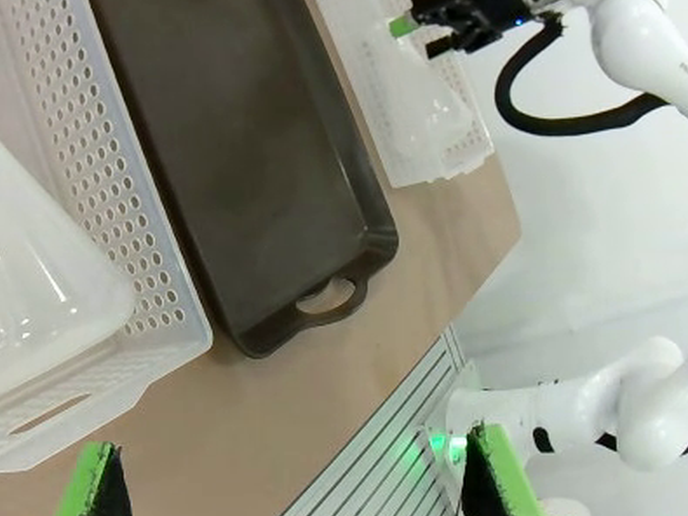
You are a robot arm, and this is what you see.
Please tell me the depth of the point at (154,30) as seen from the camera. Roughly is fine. In camera coordinates, the point at (154,30) has a depth of 474 millimetres.
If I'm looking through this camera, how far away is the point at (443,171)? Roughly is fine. The point at (443,171) has a depth from the camera of 703 millimetres.
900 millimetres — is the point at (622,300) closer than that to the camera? No.
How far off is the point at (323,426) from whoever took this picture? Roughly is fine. The point at (323,426) is at a depth of 542 millimetres.
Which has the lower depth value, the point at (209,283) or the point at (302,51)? Of the point at (209,283) and the point at (302,51), the shallower in depth is the point at (209,283).
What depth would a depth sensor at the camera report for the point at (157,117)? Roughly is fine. In this image, the depth of the point at (157,117) is roughly 458 millimetres.
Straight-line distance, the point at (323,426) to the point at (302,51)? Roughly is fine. The Euclidean distance from the point at (323,426) to the point at (302,51) measures 377 millimetres.
